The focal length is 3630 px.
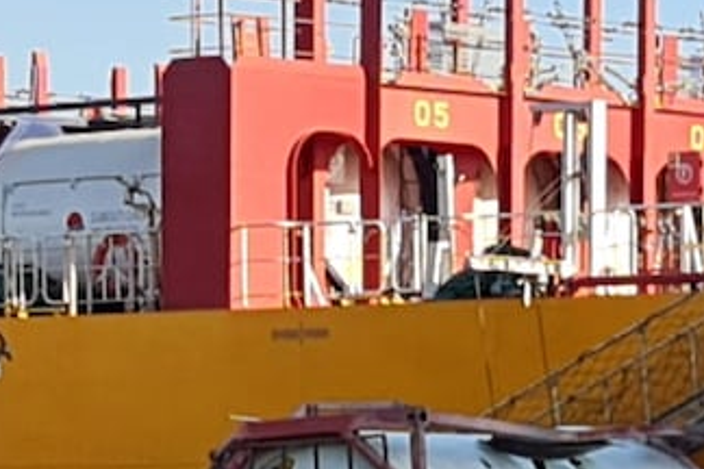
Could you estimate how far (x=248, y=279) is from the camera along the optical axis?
125 ft

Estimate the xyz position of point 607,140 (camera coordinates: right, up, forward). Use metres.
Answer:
(3.13, 1.16, 44.64)

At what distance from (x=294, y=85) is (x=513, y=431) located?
41.9 ft

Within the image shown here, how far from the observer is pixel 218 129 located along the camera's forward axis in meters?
38.1

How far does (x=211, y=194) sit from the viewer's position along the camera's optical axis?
38.2 metres

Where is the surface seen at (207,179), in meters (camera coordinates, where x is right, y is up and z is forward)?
(-1.52, 0.58, 38.32)

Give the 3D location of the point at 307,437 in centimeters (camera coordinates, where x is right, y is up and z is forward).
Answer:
(-32, -146, 2612)

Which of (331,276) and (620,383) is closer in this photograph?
(620,383)

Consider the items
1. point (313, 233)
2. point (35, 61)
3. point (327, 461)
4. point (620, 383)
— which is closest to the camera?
point (327, 461)

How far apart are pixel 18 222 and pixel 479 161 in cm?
554

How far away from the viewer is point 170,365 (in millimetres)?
36655

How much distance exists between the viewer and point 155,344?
121ft

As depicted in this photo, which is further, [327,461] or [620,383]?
[620,383]

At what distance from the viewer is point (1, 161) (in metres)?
43.9

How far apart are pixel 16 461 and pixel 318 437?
12.4m

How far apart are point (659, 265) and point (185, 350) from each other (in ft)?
29.8

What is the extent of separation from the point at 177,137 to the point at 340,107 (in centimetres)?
252

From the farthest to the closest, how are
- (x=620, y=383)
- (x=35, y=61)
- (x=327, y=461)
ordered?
(x=35, y=61) > (x=620, y=383) > (x=327, y=461)

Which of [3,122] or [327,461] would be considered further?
[3,122]

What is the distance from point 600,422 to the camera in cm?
3278

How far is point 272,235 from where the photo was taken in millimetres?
38518

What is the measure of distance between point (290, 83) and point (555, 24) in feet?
22.0

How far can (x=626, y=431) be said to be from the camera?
2865cm
